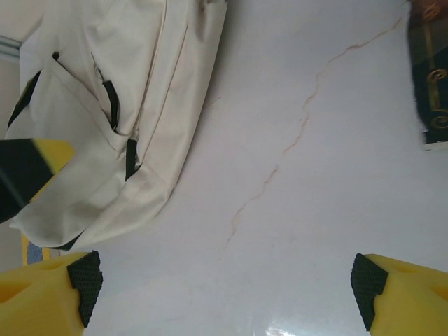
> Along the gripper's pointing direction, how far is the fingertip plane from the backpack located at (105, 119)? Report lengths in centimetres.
roughly 22.7 centimetres
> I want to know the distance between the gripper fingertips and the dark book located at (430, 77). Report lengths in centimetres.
roughly 13.5 centimetres
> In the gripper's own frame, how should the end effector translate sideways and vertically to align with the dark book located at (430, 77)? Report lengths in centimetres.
right by 10.1 centimetres, then up by 5.2 centimetres
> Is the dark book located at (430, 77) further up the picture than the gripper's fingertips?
yes
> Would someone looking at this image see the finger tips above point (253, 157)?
no
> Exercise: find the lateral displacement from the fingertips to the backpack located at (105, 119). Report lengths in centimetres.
left by 13.5 centimetres
